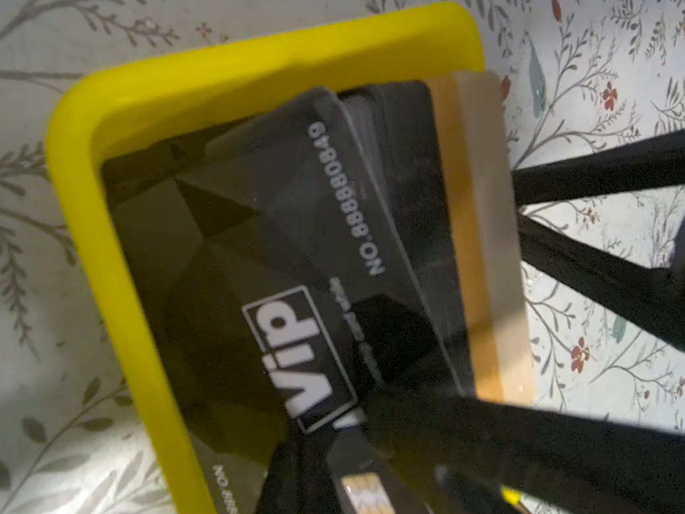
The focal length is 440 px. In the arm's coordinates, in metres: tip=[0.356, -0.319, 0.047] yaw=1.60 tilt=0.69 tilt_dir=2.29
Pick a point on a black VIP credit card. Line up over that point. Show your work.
Black VIP credit card: at (279, 257)
Going straight down, the gripper lands at: (227, 408)
Offset right in the picture ≈ -0.007 m, after correcting for the viewing angle (in raw pixels, the point is right of the landing spot)
Offset up in the picture ≈ 0.044 m
Picture right, in the arm's axes = (cos(yaw), sin(yaw)) = (cos(1.60), sin(1.60)) = (-0.029, 1.000)
Picture up, in the arm's axes = (-sin(yaw), cos(yaw)) = (-1.000, -0.029)
Move = offset right * picture right + offset up * picture up = -0.007 * (-0.029, 1.000) + 0.044 * (-1.000, -0.029) = (-0.044, -0.008) m
Target = tip + move = (0.356, -0.319) + (-0.044, -0.008) = (0.312, -0.327) m
Distance to move = sqrt((-0.044)^2 + (-0.008)^2) = 0.045 m
Lined up before the move (within 0.02 m)? 0.045 >= 0.02, so no
